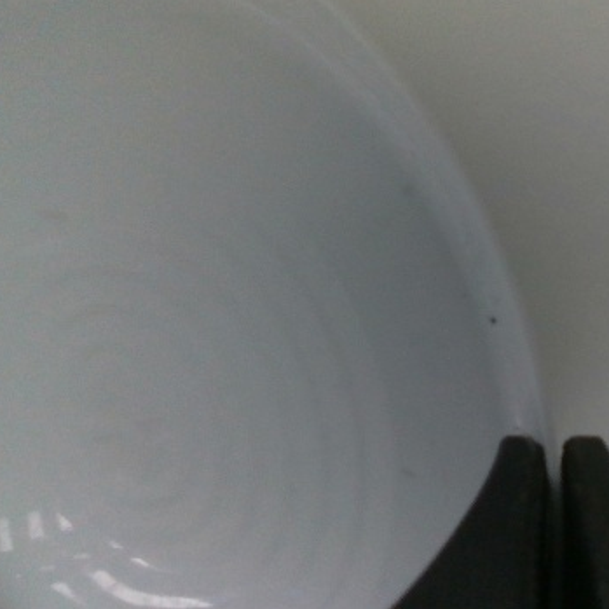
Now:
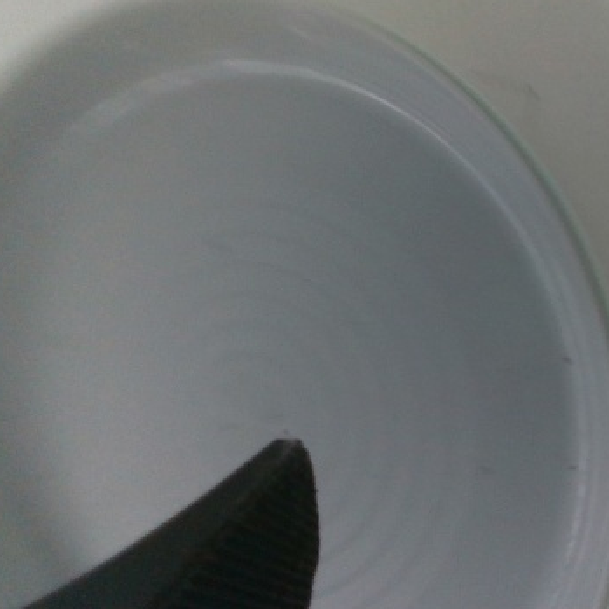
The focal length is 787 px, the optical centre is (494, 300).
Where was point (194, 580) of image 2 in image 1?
on the gripper
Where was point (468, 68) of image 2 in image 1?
out of view
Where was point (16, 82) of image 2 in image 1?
out of view
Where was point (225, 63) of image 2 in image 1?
out of view
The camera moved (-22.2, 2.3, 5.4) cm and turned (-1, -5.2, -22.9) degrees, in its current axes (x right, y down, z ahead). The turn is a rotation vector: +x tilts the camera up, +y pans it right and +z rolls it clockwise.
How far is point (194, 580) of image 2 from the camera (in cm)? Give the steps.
Same point in image 1: it moves with the camera, so can't triangulate
Depth by eye ≈ 8.0 cm
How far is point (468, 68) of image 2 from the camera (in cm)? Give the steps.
Same point in image 1: out of view, so can't triangulate
Depth by eye ≈ 17.0 cm
